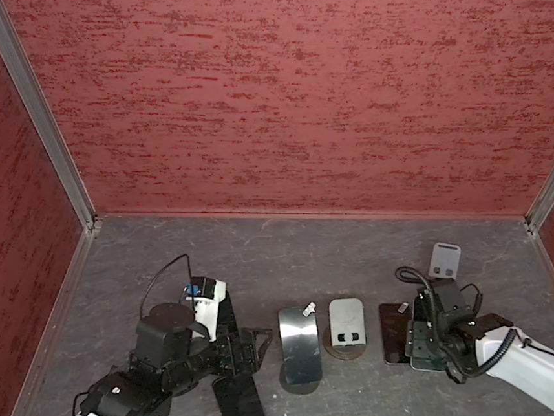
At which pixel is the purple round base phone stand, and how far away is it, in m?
(445, 263), 1.039 m
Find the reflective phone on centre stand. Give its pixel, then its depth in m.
(301, 372), 0.889 m
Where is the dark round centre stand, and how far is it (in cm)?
(302, 378), 88.5 cm
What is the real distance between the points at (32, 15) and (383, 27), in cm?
65.5
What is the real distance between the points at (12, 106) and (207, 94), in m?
0.388
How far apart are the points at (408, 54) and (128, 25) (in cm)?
53.7
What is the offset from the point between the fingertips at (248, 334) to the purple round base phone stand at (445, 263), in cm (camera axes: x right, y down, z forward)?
41.2, -11.5, 26.4
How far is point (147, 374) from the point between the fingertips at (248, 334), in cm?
22.4
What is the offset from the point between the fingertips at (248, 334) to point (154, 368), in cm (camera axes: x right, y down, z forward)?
-9.7, 1.0, -20.3
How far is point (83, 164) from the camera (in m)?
1.146
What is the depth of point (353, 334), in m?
0.949
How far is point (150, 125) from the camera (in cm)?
105.5
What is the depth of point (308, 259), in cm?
115.0
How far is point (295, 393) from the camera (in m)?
0.927
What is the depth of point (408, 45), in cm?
90.2
